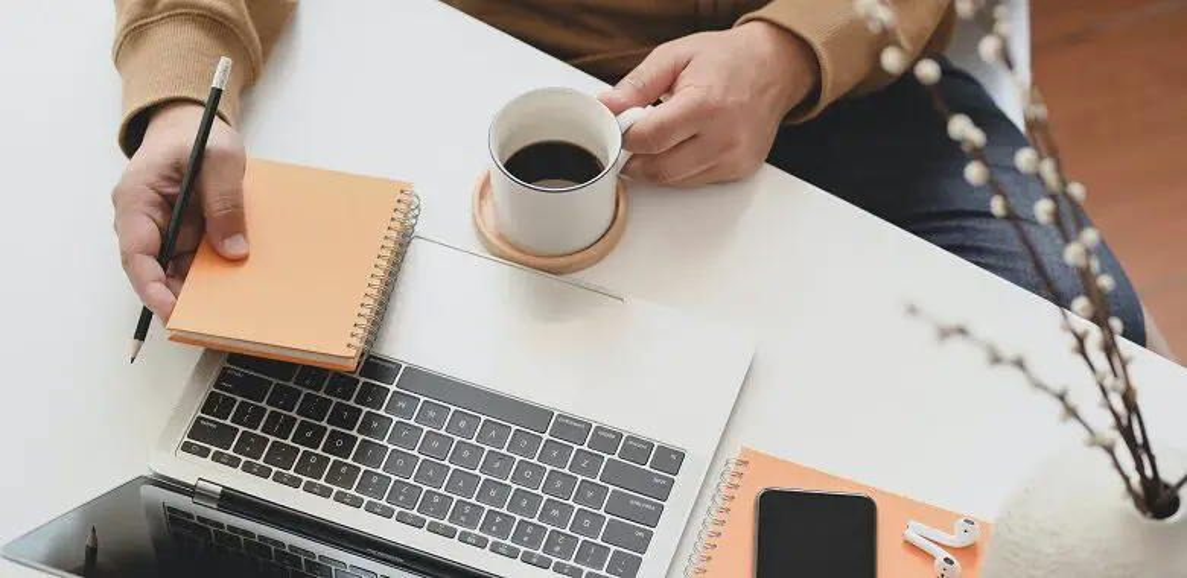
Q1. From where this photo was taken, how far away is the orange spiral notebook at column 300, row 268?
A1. 1166 millimetres

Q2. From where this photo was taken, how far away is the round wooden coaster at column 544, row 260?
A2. 1192 millimetres

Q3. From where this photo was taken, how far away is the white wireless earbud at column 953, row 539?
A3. 1104 millimetres

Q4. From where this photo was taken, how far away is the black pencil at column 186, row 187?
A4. 1169 millimetres

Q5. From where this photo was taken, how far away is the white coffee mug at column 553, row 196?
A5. 1138 millimetres

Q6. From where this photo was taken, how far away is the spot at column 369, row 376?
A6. 1163 millimetres

